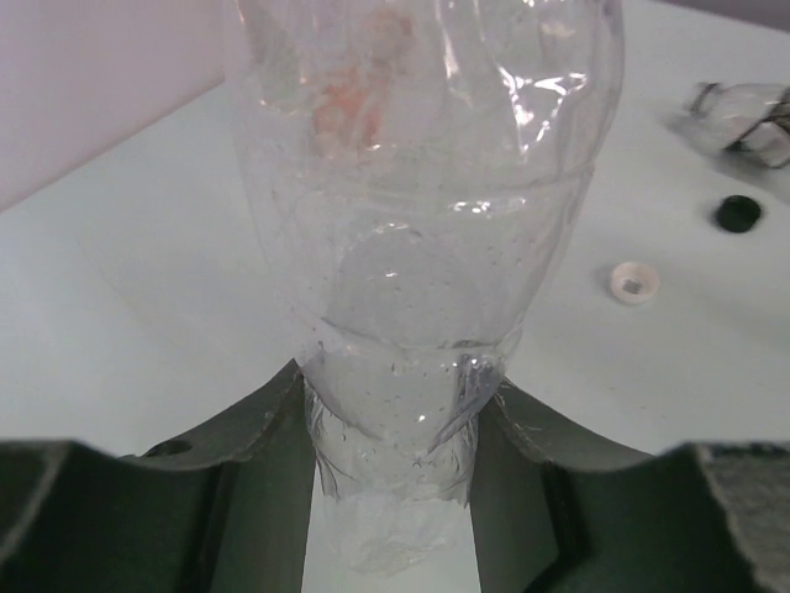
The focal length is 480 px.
The small white cap at x=635, y=283 has a width of 4 cm.
